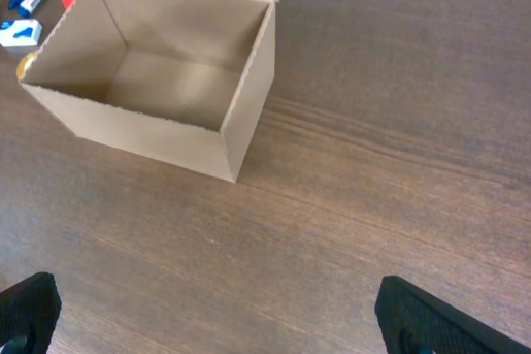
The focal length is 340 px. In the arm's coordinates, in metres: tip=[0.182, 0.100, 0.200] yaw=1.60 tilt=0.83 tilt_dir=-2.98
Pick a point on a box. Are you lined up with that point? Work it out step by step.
Box: at (150, 73)
Going straight down, the gripper lands at: (253, 301)
Gap right in the image ≈ -0.116 m
Gap up in the image ≈ 0.252 m
Image right, in the arm's axes = (cos(yaw), sin(yaw)) = (cos(1.60), sin(1.60)) = (-0.029, 1.000)
Image up, in the arm's axes = (-sin(yaw), cos(yaw)) = (-1.000, -0.029)
Move = gap right × image right + gap up × image up = -0.116 × (-0.029, 1.000) + 0.252 × (-1.000, -0.029) = (-0.249, -0.123) m
Target = tip + move = (0.182, 0.100) + (-0.249, -0.123) = (-0.067, -0.023) m
Length of the move = √((-0.249)² + (-0.123)²) = 0.278 m
Lined up (within 0.02 m)? 0.278 ≥ 0.02, so no
